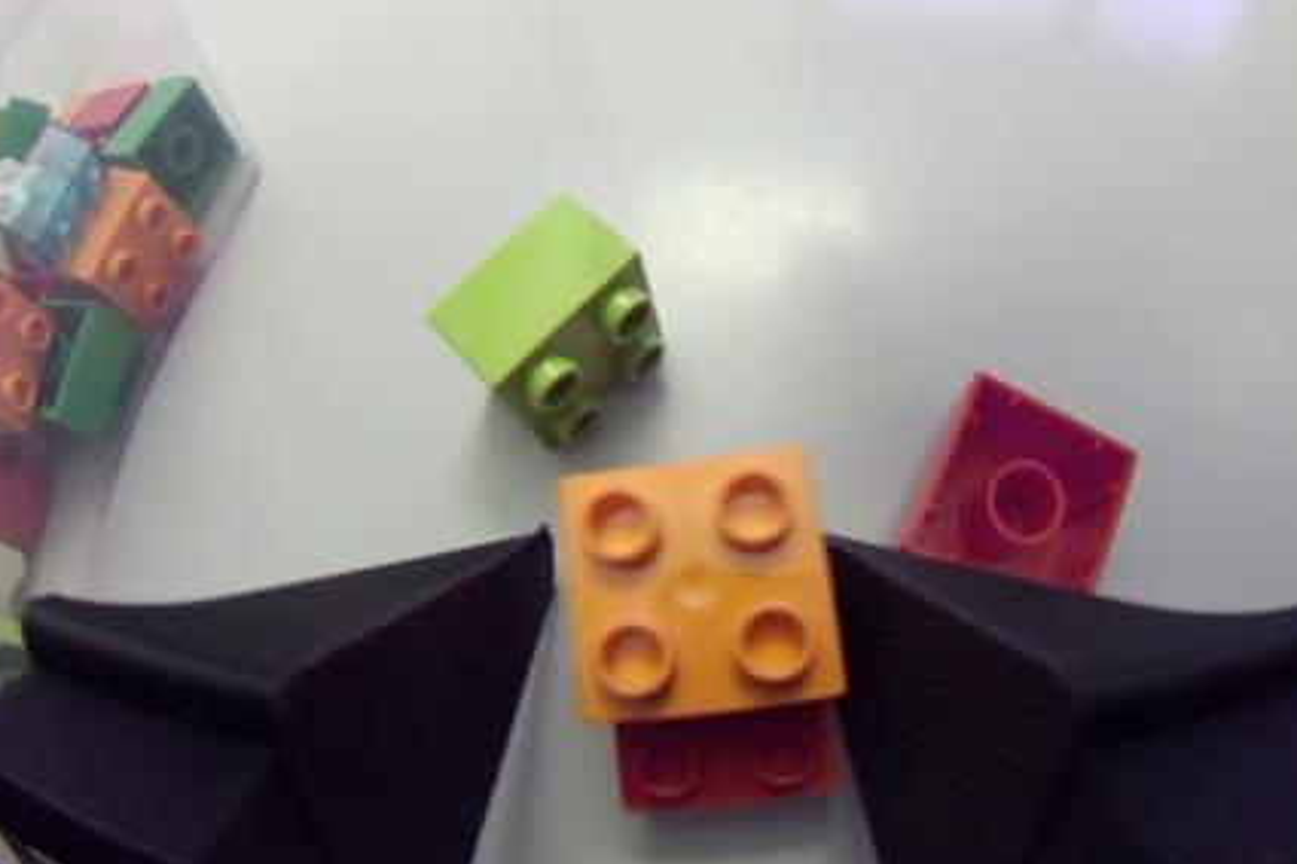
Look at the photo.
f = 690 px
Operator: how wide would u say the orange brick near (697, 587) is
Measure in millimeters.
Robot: Close to 31 mm.
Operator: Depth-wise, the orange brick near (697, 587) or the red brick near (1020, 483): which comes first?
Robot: It's the orange brick.
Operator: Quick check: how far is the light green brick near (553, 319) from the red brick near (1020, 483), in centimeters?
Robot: Approximately 7.7 cm.
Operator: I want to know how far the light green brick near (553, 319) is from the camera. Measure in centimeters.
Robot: It's 10.4 cm away.
